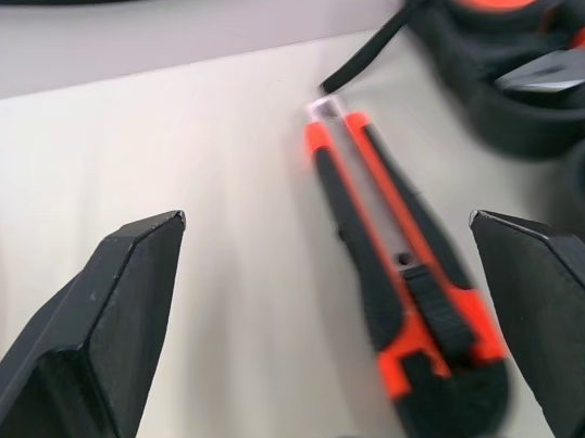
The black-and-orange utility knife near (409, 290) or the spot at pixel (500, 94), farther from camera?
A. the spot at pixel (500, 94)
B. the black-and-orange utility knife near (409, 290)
A. the spot at pixel (500, 94)
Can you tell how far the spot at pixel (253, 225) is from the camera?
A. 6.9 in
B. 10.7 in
A. 6.9 in
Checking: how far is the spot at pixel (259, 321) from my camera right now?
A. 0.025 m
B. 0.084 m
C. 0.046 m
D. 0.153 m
D. 0.153 m
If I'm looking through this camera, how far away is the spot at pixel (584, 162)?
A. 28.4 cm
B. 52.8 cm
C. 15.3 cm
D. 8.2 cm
C. 15.3 cm
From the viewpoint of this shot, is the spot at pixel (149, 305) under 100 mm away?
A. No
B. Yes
B. Yes
